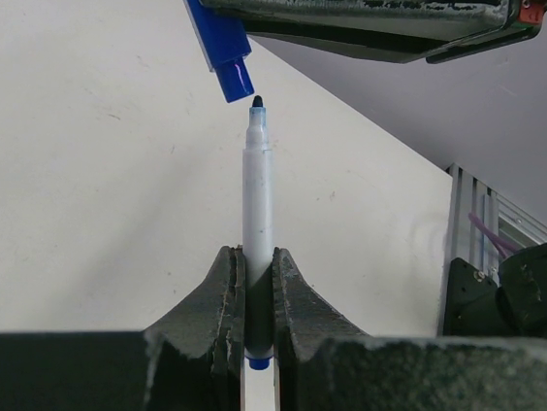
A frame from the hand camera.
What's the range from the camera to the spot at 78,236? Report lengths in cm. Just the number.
34.4
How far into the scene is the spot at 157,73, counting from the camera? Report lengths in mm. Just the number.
503
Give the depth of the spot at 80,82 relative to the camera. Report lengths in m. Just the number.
0.442
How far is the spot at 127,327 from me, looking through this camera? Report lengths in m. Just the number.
0.320
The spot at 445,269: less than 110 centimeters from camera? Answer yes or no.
Yes.
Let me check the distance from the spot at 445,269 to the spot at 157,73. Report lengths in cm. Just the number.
42.7
